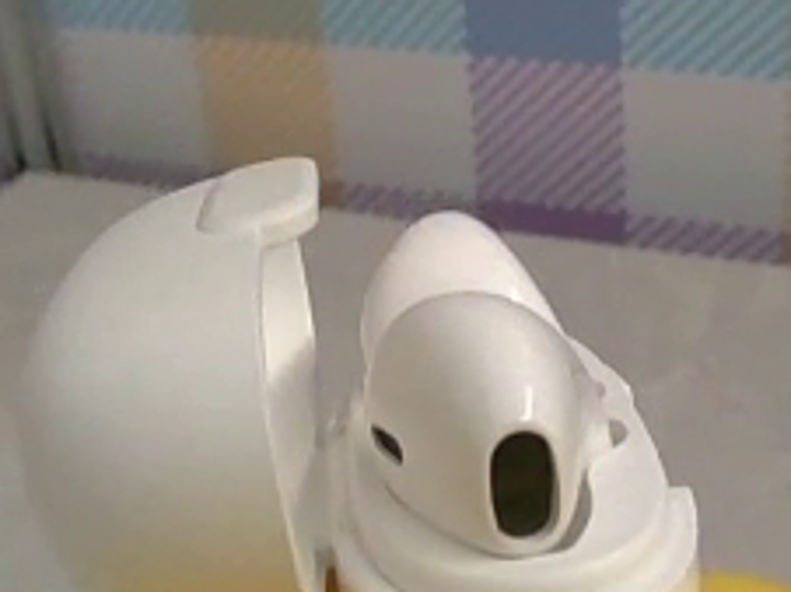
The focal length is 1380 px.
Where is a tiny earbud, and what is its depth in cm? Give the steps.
Location: (481, 404)
Edges: (428, 525), (534, 312)
Apparent size = sqrt((534 - 428)^2 + (525 - 312)^2) = 238 px
True size: about 1.2 cm
Distance = focal length * true size / apparent size = 1380 * 1.2 / 238 = 7.0 cm
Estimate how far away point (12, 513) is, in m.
0.549
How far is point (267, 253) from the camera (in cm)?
7.5
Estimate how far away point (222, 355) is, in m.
0.067
